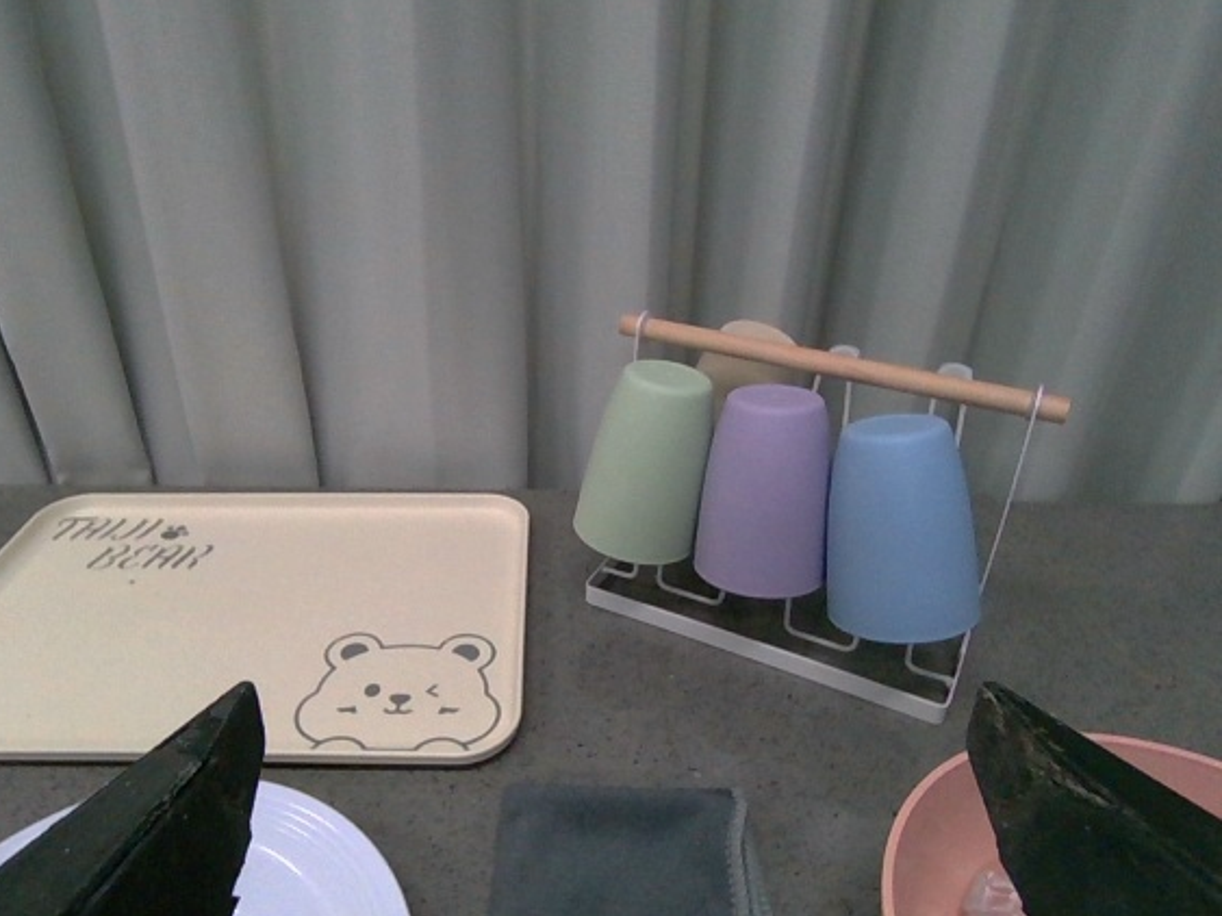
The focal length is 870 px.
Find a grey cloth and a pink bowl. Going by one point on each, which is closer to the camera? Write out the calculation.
Grey cloth: at (626, 901), depth ≈ 37.4 cm
Pink bowl: at (914, 880), depth ≈ 32.3 cm
Compare the depths: 32.3 < 37.4
Closer: pink bowl
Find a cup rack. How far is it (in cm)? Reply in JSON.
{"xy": [791, 637], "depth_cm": 52.8}
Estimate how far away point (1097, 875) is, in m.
0.080
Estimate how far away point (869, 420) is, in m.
0.449
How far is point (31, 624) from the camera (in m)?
0.572
